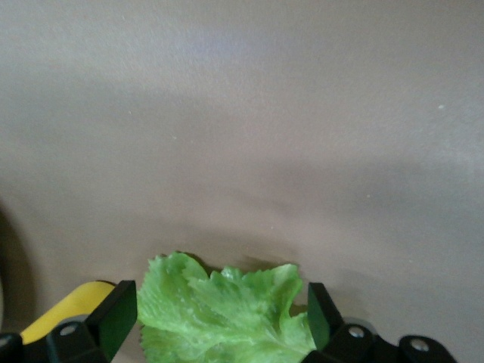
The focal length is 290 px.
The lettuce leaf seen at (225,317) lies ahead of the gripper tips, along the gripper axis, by 1 centimetre.
